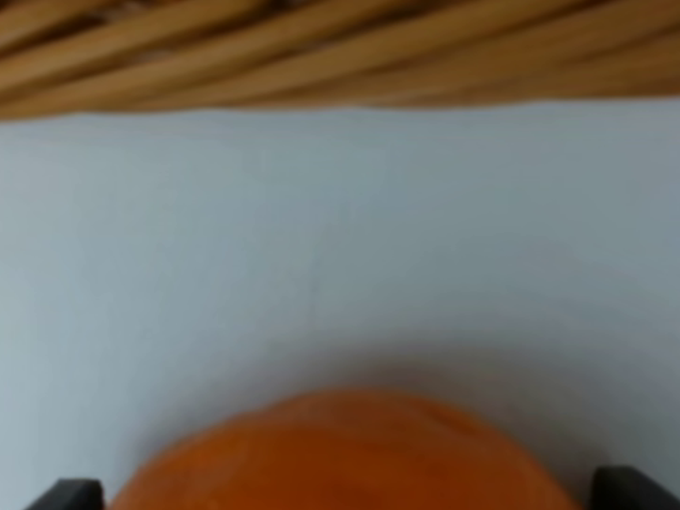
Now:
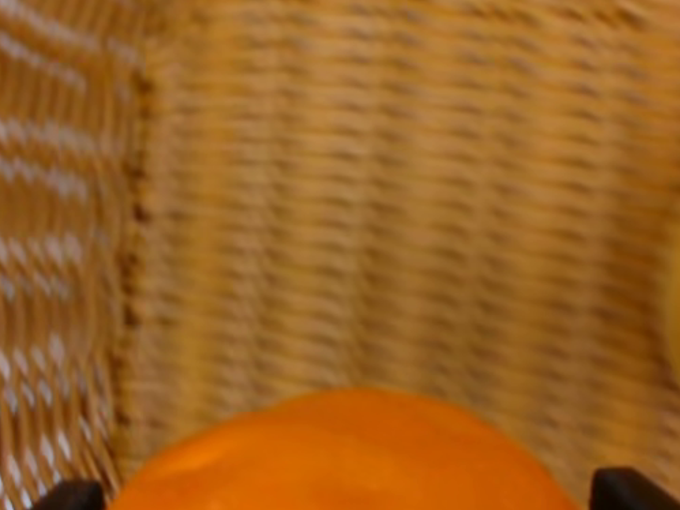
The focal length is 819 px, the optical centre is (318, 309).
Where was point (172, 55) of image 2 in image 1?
out of view
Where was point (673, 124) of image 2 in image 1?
out of view
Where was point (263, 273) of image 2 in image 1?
out of view
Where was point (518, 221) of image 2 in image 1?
out of view
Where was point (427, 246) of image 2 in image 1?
out of view
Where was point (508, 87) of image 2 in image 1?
out of view
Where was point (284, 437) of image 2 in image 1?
moved
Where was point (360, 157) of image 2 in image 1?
out of view
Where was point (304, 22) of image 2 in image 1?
out of view
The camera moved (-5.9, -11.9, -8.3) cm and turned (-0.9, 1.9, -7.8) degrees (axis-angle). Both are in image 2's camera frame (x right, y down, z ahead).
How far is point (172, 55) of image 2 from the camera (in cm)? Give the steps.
In image 1: out of view, so can't triangulate
Depth ≈ 19.2 cm
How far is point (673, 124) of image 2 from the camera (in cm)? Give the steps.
In image 1: out of view, so can't triangulate
Depth ≈ 18.3 cm
